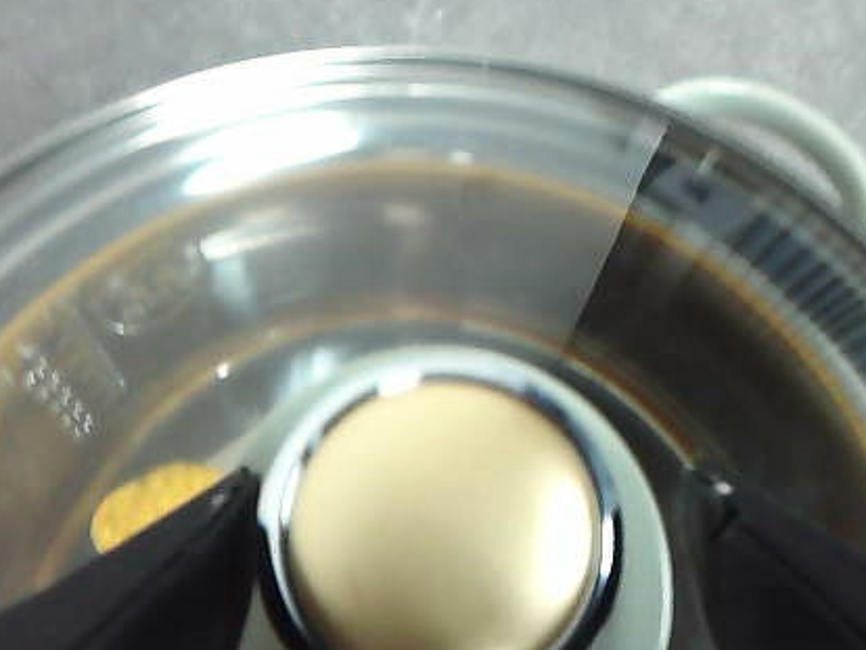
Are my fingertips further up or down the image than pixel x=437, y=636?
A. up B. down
A
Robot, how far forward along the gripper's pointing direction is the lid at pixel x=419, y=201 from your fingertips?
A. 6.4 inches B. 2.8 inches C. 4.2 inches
C
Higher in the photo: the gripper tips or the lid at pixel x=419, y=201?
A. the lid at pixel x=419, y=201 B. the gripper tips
A
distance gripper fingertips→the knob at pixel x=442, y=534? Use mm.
14 millimeters
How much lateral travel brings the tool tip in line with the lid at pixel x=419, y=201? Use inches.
0.5 inches left
